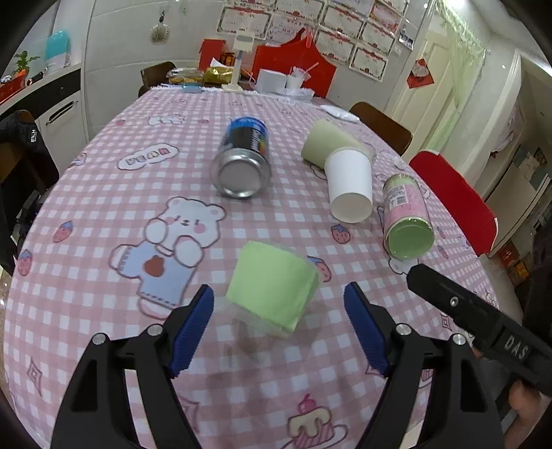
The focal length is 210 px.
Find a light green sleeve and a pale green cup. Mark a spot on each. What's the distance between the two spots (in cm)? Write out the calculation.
Light green sleeve: at (272, 285), depth ≈ 11.8 cm
Pale green cup: at (327, 142), depth ≈ 29.6 cm
Gap in the image plane ≈ 18.3 cm
Depth gap = 29.6 - 11.8 = 17.8 cm
Total distance = sqrt(gap in the image plane^2 + depth gap^2) = sqrt(18.3^2 + 17.8^2) = 25.5 cm
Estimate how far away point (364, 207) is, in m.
0.240
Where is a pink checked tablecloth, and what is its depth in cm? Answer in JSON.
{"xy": [114, 193], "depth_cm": 19.3}
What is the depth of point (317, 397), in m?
0.121
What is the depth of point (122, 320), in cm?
11.8
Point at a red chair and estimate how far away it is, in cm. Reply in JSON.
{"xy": [455, 204], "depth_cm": 55.3}
